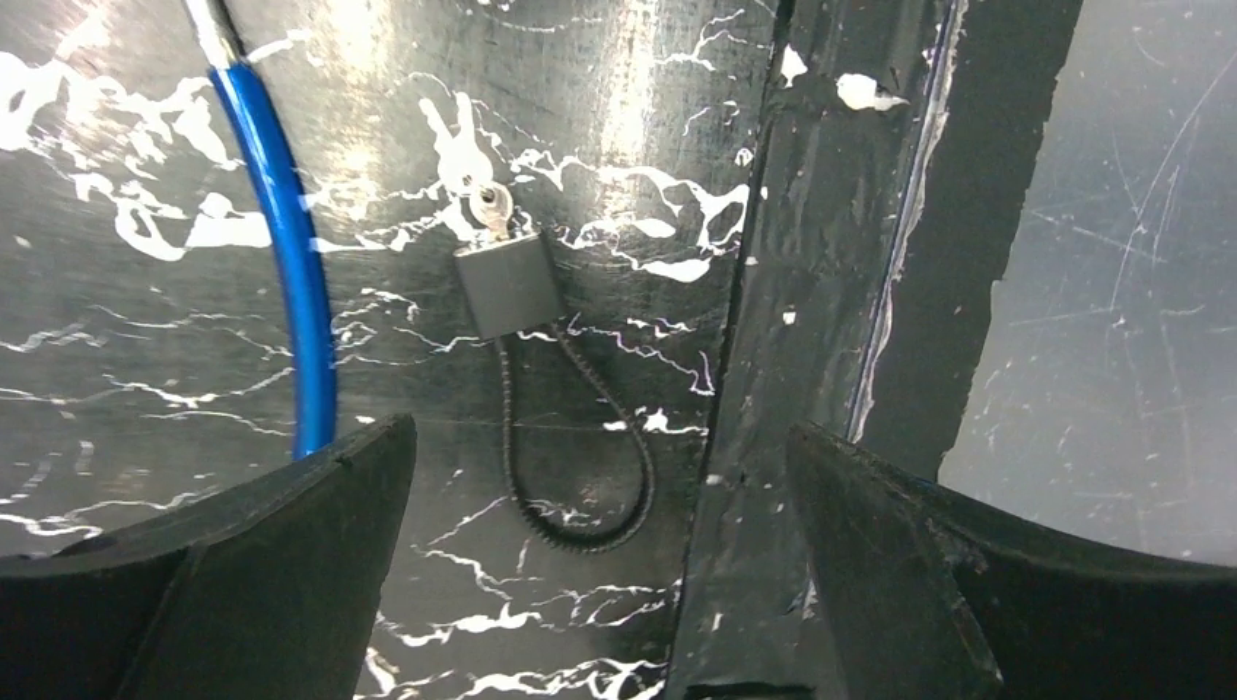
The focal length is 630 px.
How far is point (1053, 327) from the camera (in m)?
0.29
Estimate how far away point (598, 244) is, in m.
0.24
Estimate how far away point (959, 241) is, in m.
0.26
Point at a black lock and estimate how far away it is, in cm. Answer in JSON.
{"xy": [508, 280], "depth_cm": 22.8}
